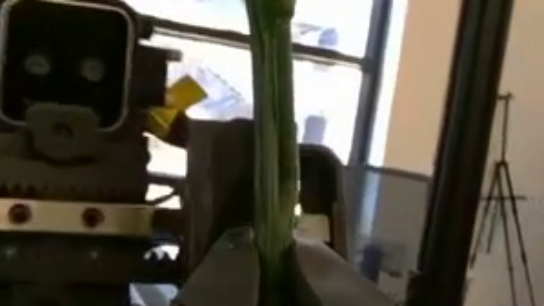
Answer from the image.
### Less than 580cm from the camera: is that where the spot at pixel (384, 132) is?
Yes

### Is the spot at pixel (328, 252) farther from the camera than the spot at pixel (497, 61), or is it the other way around?
The spot at pixel (497, 61)

### What's the depth of the spot at pixel (20, 126) in this frame?
17.7cm

### The spot at pixel (352, 132) is how far from the camera?
359.4cm

### Taking depth into account, what's the distance between the spot at pixel (75, 55) and the spot at pixel (328, 252)?
13.1cm

### What depth does the camera see the spot at pixel (321, 170) at?
19.5cm

